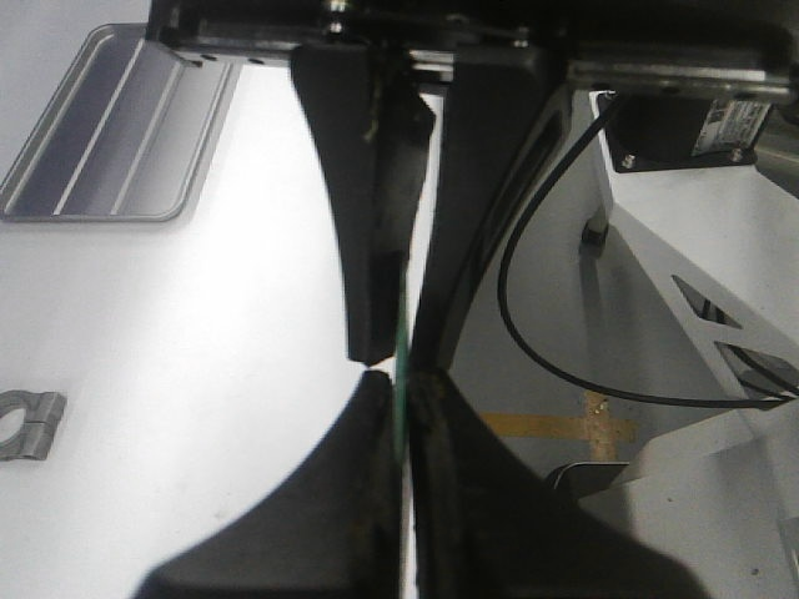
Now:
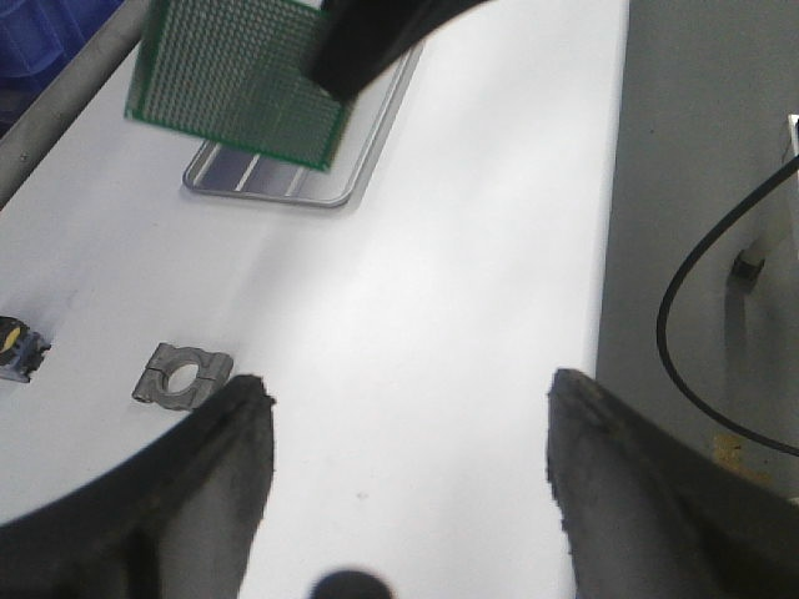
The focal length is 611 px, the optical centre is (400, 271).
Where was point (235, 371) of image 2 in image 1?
[69, 409]
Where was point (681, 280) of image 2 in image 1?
[510, 252]
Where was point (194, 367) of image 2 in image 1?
[20, 411]
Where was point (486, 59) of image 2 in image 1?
hidden
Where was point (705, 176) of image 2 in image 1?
hidden
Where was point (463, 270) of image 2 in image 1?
[307, 268]
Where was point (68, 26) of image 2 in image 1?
out of view
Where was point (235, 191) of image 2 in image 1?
[53, 215]
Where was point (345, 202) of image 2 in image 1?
[177, 215]
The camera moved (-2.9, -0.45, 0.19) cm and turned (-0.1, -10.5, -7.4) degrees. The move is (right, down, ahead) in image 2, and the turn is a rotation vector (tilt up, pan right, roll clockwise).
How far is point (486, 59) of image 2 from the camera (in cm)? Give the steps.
In image 1: hidden, so can't triangulate
Depth by eye ≈ 53.8 cm
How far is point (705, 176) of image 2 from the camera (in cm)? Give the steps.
In image 1: hidden, so can't triangulate
Depth by eye ≈ 136.1 cm
